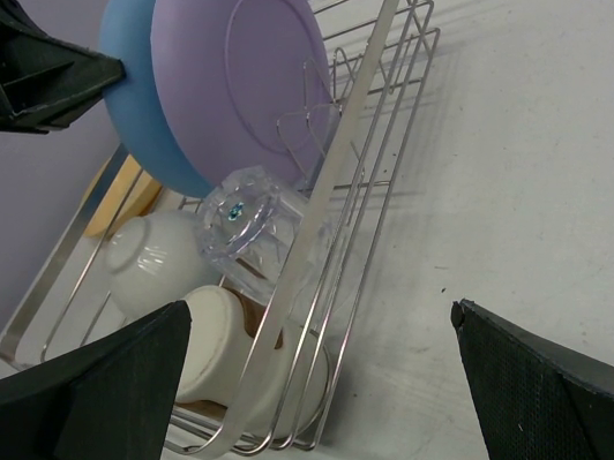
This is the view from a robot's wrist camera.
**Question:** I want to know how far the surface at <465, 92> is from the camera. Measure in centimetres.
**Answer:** Approx. 38.1 cm.

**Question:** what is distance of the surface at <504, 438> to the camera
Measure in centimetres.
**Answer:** Approx. 10.3 cm.

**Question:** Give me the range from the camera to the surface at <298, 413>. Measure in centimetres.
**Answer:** Approx. 24.9 cm.

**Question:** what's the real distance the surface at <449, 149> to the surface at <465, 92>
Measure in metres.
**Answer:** Approx. 0.061 m.

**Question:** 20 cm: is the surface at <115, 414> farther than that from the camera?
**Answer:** No.

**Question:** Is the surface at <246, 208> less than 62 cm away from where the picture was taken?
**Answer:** Yes.

